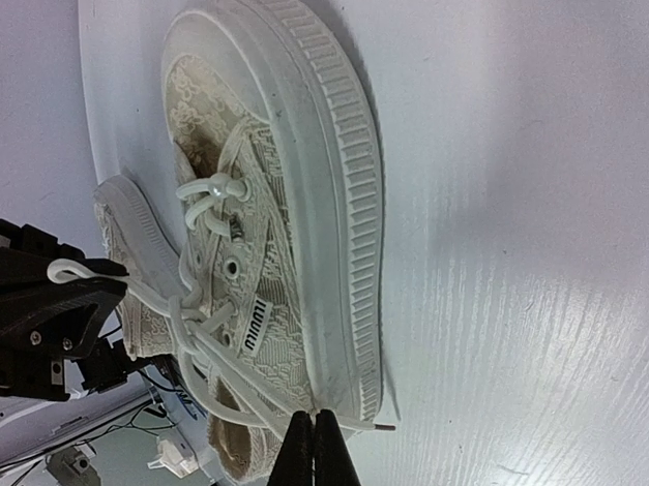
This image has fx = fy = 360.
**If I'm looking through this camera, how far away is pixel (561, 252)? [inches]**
3.9

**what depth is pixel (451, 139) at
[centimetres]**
11.4

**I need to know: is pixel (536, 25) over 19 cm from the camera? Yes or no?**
No.

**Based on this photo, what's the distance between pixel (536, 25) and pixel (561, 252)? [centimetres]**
7.1

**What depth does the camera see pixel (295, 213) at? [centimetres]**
12.2

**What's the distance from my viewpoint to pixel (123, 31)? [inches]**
11.8

